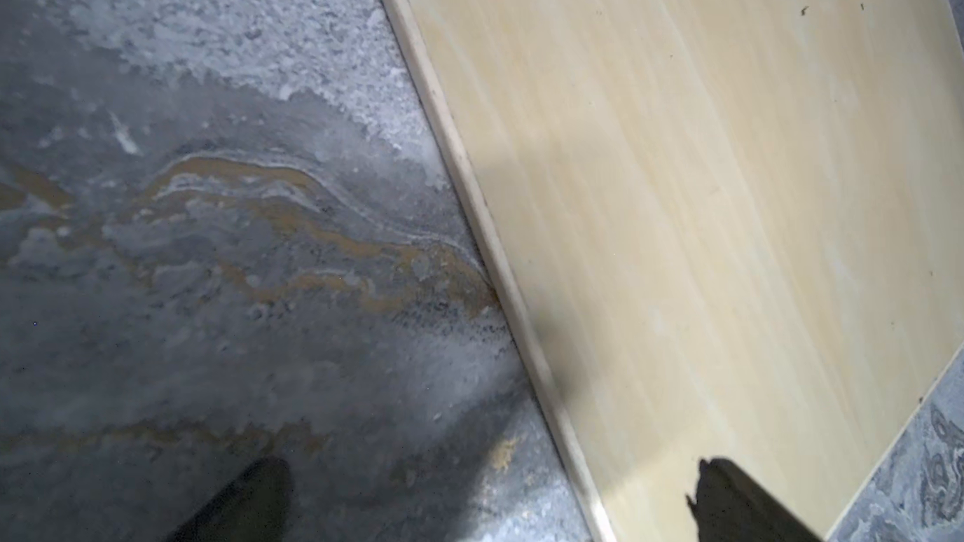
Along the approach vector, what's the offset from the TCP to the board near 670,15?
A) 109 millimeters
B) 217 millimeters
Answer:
A
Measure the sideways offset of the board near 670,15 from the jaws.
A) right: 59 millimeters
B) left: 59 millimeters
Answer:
A
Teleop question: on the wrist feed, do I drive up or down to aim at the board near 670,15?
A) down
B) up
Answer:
B
